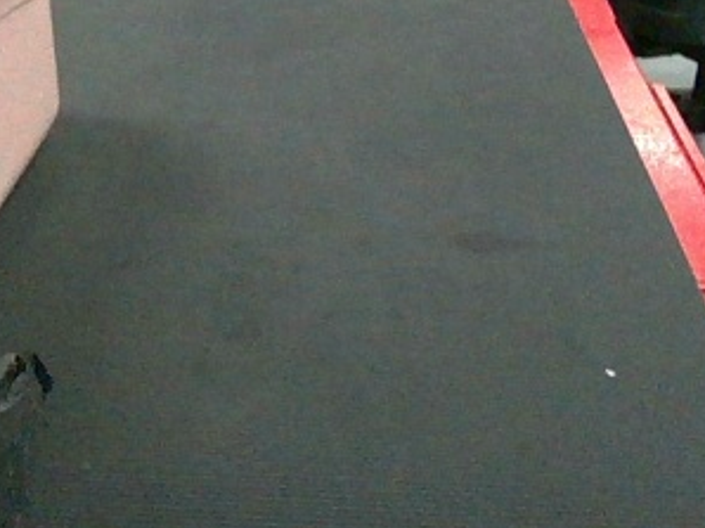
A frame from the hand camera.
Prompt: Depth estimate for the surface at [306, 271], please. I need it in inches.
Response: 18.4 inches

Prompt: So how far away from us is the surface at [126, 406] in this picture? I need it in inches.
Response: 15.5 inches

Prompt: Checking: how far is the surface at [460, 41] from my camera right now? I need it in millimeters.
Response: 693 millimeters

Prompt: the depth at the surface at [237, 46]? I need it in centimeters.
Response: 68.0 centimeters

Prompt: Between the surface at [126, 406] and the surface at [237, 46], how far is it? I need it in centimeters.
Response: 35.8 centimeters

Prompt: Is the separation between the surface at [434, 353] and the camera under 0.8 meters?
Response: yes

